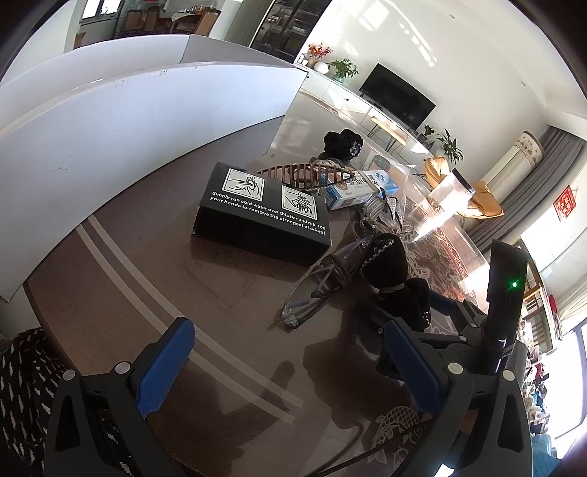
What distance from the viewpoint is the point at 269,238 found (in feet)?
0.55

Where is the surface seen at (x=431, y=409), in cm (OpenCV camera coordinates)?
(5.1, 5.5, 5.4)

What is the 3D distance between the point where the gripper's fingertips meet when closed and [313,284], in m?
0.06

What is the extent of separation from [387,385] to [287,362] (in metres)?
0.10

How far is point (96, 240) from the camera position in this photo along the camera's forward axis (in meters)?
0.12

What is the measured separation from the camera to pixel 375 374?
16.6 centimetres

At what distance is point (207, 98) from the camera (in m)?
0.17

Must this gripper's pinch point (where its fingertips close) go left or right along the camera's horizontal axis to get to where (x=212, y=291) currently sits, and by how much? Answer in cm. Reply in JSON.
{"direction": "left", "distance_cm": 5.2}

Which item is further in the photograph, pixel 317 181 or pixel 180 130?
pixel 317 181

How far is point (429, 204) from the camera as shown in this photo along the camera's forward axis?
1.601ft

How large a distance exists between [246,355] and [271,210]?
0.10 meters

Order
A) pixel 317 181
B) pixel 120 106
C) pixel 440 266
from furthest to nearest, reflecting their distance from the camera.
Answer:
pixel 440 266
pixel 317 181
pixel 120 106

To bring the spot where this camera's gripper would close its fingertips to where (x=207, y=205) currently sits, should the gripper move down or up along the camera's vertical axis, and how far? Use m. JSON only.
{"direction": "up", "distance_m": 0.068}

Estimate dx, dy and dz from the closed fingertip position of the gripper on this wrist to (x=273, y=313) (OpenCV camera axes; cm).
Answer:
(-1.0, 0.8, 3.1)

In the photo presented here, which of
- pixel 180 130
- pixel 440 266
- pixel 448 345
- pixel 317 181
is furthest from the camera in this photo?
pixel 440 266

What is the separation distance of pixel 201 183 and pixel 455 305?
292mm

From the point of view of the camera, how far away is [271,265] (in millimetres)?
184

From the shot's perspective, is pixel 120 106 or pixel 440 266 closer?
pixel 120 106

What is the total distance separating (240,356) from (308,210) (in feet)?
0.40

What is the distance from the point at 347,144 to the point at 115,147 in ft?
1.05

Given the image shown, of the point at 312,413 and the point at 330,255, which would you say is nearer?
the point at 312,413

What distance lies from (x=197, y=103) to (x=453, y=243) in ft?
1.85

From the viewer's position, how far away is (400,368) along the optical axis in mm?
87

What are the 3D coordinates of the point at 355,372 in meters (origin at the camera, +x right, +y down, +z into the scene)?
(0.055, 0.096, 0.160)

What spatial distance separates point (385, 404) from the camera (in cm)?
15.2

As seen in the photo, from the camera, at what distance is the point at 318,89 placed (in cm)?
236.7

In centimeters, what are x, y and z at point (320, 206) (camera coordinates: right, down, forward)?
(2.9, -4.2, 19.4)
